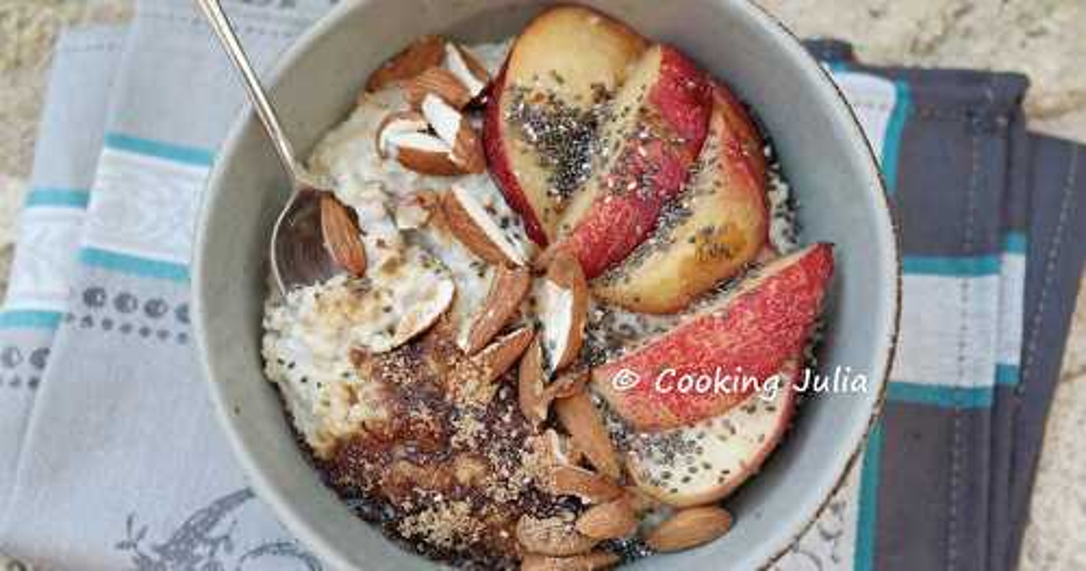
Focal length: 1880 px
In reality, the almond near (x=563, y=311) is 1 centimeter wide.
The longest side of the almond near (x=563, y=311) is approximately 2 centimeters.
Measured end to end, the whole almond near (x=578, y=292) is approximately 2 centimeters.
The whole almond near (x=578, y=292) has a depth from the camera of 36 centimeters.
